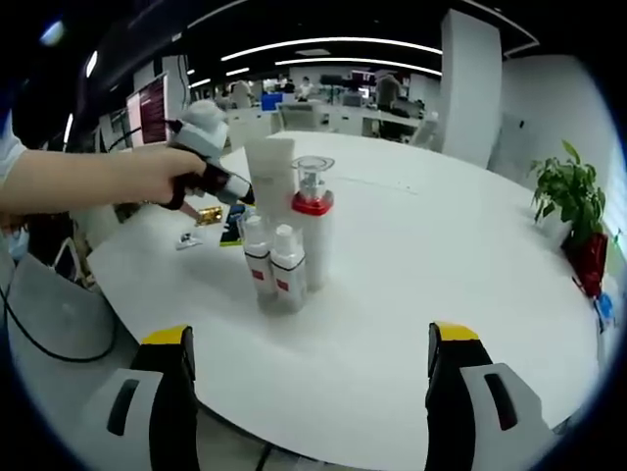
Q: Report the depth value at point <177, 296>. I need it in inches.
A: 10.3 in
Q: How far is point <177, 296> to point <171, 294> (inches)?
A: 0.6 in
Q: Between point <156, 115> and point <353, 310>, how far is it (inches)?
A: 28.2 in
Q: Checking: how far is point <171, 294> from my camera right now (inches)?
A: 10.4 in
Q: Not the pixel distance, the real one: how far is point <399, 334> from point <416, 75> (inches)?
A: 259.3 in
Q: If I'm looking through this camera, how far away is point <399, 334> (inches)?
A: 8.6 in
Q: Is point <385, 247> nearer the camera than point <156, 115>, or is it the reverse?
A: point <385, 247>
